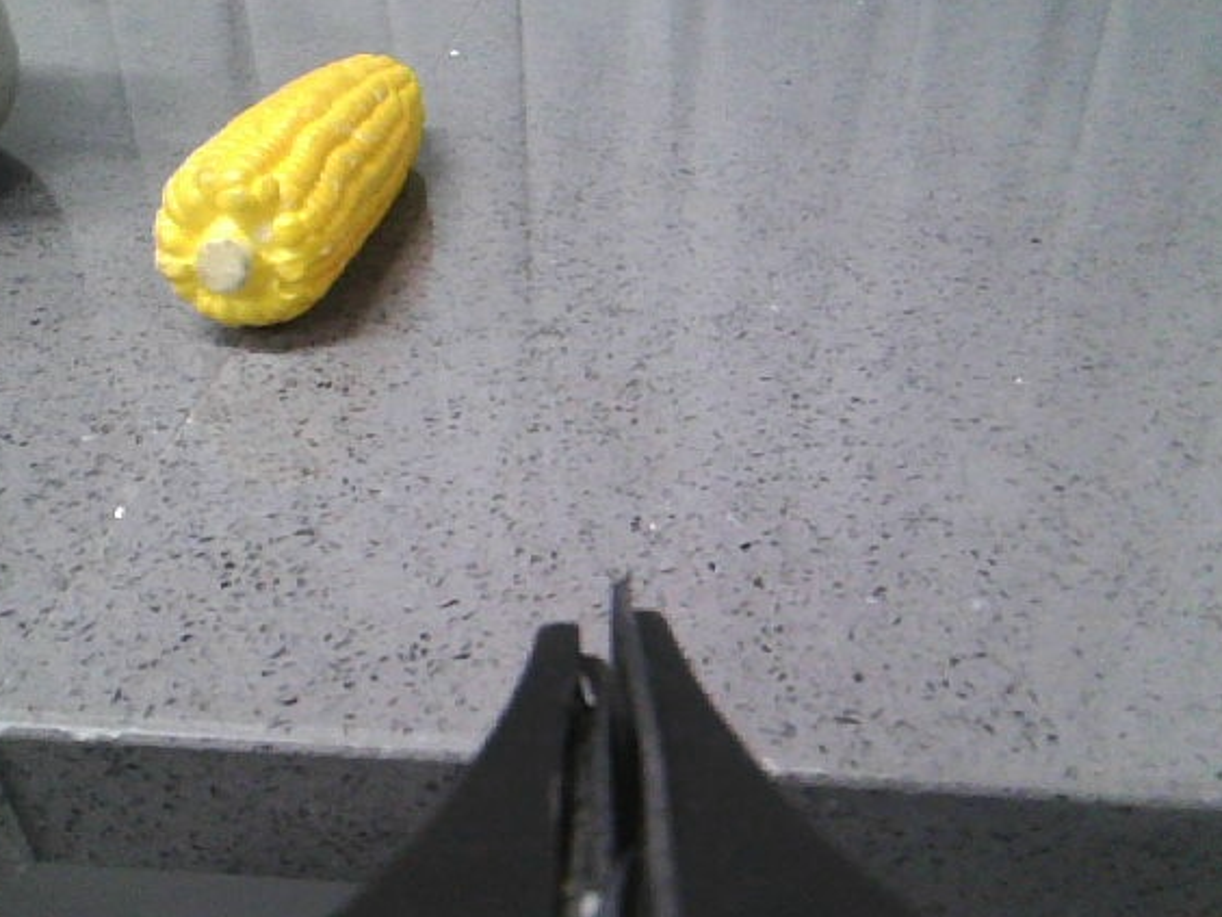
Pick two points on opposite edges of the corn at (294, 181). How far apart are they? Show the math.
Physical size ~ 5.0 cm
Edges: (233, 119), (361, 248)
Apparent size = sqrt((361 - 233)**2 + (248 - 119)**2) = 182 px
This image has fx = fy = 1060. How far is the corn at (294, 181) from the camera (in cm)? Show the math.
Distance = focal length * physical size / apparent size = 1060 * 5.0 / 182 = 29.1 cm
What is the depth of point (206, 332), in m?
0.298
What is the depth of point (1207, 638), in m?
0.200
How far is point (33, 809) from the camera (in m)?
0.189
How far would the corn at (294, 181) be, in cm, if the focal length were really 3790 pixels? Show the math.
Distance = focal length * physical size / apparent size = 3790 * 5.0 / 182 = 104.1 cm
